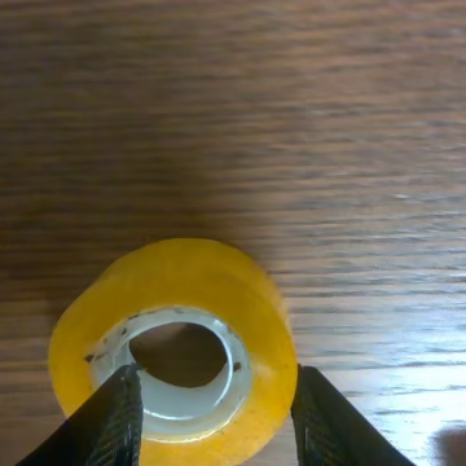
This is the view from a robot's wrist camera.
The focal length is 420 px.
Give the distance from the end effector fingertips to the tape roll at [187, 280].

The gap from the gripper tips to the tape roll at [187, 280] is around 1.0 inches.

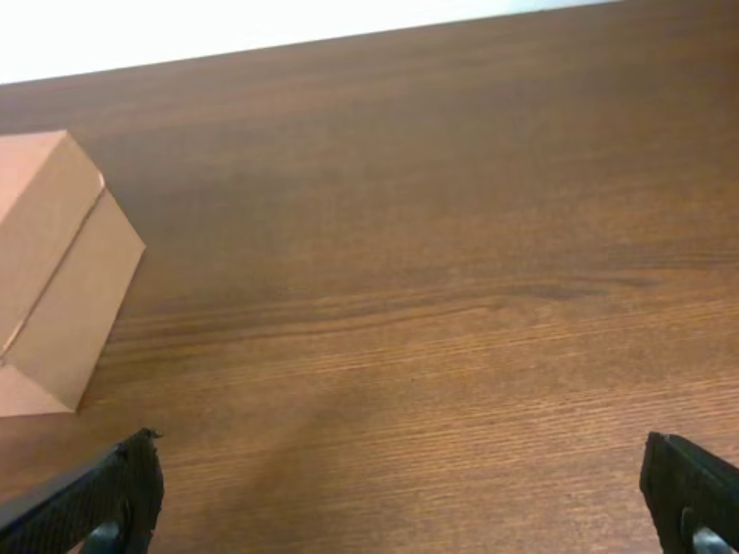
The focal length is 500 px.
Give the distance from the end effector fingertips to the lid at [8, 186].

The gap from the gripper tips to the lid at [8, 186] is around 10.8 inches.

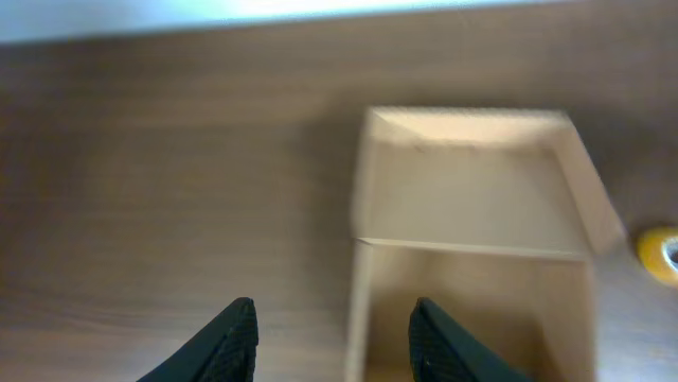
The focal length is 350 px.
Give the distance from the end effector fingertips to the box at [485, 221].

The gap from the gripper tips to the box at [485, 221] is around 9.9 inches.

